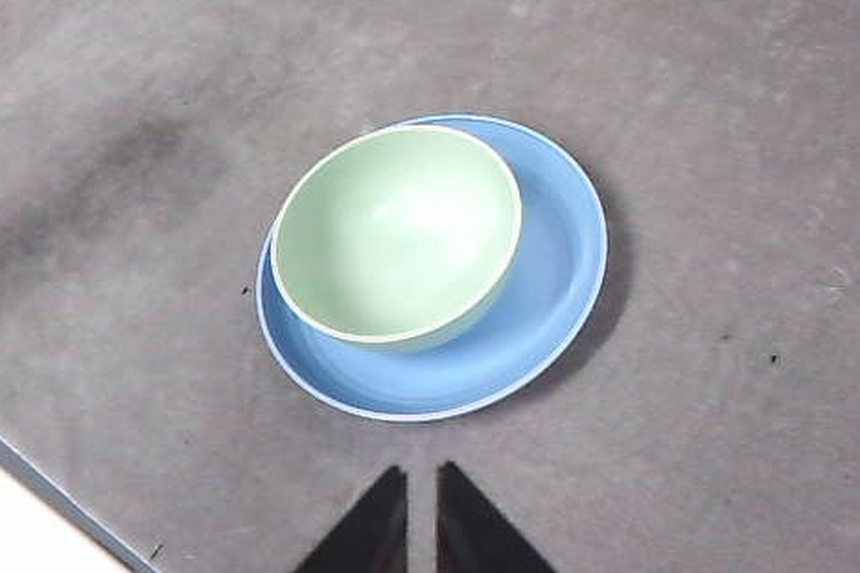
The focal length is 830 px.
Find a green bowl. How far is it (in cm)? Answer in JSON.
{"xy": [396, 233], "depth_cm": 48.2}
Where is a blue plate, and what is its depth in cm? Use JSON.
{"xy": [459, 378], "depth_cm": 43.6}
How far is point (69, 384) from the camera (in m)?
0.505
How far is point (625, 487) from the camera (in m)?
0.395
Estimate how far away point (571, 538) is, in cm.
38.9
